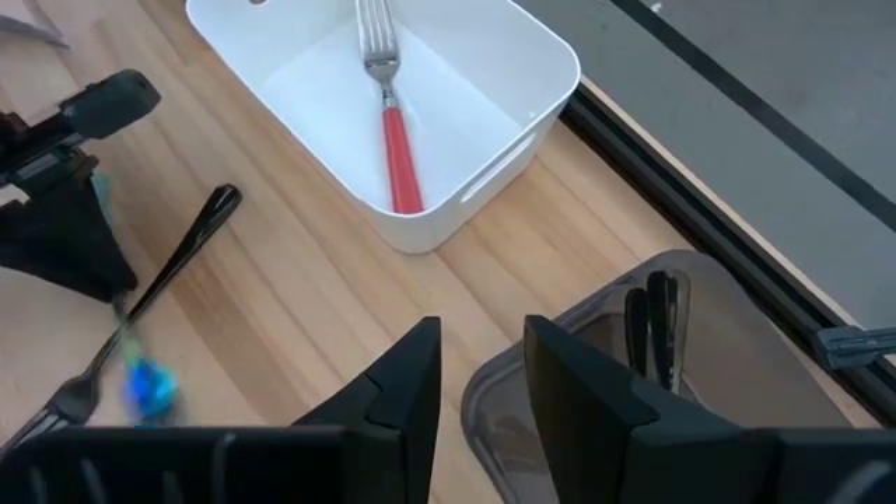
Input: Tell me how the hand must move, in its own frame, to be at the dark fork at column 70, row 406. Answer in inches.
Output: 8.7 in to the left; 4.5 in down; 4.4 in forward
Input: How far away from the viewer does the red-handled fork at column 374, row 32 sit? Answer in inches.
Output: 13.1 in
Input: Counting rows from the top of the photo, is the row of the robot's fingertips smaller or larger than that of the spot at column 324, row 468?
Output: smaller
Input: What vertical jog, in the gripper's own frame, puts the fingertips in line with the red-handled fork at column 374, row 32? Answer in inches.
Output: 3.6 in up
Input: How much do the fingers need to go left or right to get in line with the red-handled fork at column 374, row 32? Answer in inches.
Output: 2.5 in to the left
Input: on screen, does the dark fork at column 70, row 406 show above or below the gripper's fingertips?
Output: below
